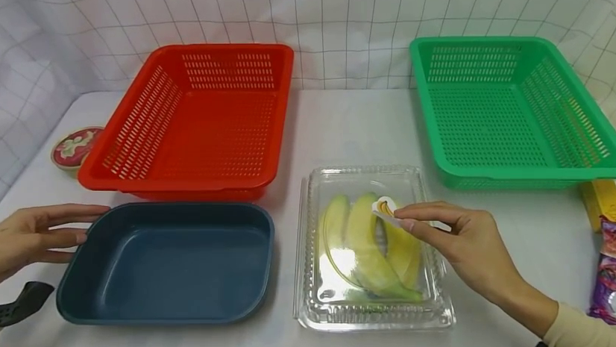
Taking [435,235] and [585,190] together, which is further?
[585,190]

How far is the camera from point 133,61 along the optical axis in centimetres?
69.3

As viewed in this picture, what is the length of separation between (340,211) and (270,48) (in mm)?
362

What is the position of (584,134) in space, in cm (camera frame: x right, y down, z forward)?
(42.6, -6.5, 51.7)

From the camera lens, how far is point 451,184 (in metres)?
0.552

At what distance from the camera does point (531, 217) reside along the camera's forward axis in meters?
0.525

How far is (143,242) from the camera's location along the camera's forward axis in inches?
19.99

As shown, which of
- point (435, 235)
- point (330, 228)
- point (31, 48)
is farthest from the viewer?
point (31, 48)

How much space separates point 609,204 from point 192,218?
0.587 m

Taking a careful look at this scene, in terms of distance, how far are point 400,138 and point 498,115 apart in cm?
20.5

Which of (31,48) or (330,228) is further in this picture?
(31,48)

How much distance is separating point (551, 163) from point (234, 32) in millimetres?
610

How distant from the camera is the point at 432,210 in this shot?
381 mm

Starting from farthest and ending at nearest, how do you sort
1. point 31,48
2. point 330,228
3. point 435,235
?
point 31,48 → point 330,228 → point 435,235

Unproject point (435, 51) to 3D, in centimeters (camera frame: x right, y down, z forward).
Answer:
(24.4, -25.9, 64.5)

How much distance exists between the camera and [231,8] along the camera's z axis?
1.944 ft

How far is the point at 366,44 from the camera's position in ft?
2.120

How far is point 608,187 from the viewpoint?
504mm

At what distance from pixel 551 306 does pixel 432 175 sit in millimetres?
294

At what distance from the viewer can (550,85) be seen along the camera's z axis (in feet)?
1.957

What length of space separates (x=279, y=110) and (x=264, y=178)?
5.29 inches

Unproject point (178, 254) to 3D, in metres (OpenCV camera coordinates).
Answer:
(-0.168, 0.116, 0.495)
